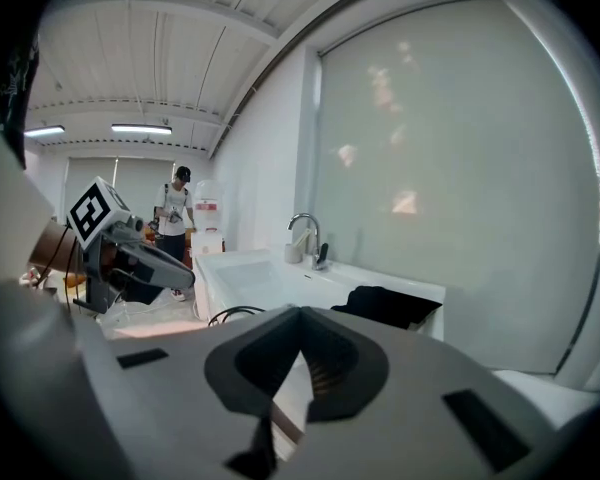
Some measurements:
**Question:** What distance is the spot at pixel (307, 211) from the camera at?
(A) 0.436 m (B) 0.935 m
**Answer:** (B) 0.935 m

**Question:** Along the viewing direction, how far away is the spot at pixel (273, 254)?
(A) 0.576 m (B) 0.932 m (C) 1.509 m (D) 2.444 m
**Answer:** (B) 0.932 m

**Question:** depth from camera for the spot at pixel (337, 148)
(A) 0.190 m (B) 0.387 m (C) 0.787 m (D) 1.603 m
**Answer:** (C) 0.787 m

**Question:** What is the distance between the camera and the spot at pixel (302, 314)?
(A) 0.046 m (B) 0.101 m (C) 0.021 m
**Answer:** (B) 0.101 m

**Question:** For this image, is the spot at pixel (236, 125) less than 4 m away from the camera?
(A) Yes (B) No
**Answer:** (A) Yes

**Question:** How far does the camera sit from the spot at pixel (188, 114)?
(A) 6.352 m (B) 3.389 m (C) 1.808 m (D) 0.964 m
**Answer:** (C) 1.808 m

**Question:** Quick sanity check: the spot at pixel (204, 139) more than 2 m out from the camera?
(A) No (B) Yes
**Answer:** (B) Yes

